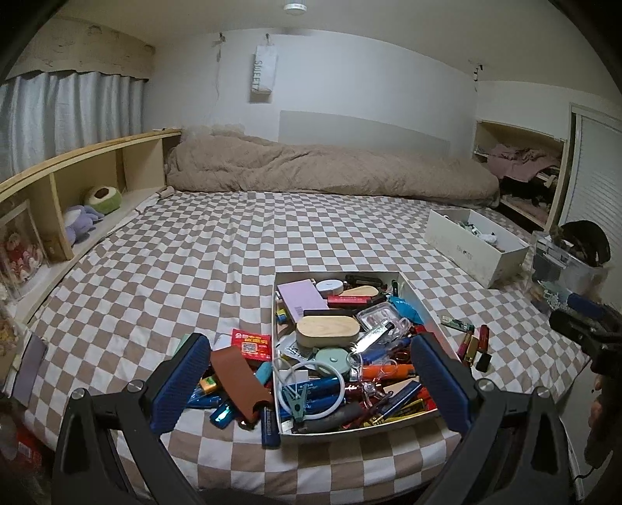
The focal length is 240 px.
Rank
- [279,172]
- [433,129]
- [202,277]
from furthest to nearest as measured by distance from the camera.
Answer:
[433,129] → [279,172] → [202,277]

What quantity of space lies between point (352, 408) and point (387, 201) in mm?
1021

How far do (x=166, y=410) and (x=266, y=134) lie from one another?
1.413 meters

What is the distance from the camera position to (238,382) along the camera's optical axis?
0.263 m

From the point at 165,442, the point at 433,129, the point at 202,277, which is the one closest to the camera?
the point at 165,442

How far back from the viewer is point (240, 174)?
1015 mm

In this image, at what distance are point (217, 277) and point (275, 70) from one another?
1.227 m

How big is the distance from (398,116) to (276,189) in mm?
919

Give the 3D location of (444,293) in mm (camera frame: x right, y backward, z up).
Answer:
(324, -504, -65)

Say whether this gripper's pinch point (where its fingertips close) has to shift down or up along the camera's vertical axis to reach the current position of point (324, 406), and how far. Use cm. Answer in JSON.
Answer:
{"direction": "down", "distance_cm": 13.1}

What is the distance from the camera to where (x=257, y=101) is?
109.2cm

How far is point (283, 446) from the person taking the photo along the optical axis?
0.735 ft

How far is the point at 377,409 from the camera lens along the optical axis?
0.784 feet

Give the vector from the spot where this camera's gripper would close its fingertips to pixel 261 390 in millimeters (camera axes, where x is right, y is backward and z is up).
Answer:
(-57, -131, -118)

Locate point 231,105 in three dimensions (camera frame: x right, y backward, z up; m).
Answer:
(-0.437, -1.080, 0.918)

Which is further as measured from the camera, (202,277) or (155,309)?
(202,277)

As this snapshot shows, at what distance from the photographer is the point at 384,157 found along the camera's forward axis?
112.3 centimetres

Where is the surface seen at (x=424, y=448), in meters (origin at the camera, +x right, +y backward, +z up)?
(0.151, -0.216, -0.237)

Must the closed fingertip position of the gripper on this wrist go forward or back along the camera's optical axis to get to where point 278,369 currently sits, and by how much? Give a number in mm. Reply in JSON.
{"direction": "forward", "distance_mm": 163}

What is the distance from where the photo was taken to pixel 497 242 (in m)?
0.669

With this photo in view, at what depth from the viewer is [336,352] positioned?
0.311 metres

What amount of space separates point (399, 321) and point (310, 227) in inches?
18.67

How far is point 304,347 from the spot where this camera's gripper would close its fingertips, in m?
0.209

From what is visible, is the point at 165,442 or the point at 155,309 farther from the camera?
the point at 155,309

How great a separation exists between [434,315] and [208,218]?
72.5cm

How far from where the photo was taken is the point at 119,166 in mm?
836

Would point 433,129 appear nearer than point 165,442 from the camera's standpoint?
No
